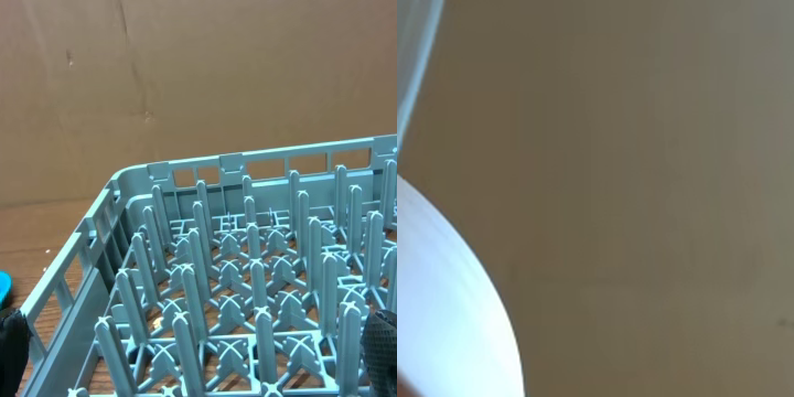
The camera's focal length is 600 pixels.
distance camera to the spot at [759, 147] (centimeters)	64.1
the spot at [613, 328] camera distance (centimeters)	89.0
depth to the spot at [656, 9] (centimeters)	53.7
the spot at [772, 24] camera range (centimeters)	54.5
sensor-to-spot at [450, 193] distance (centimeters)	69.9
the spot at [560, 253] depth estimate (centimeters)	77.4
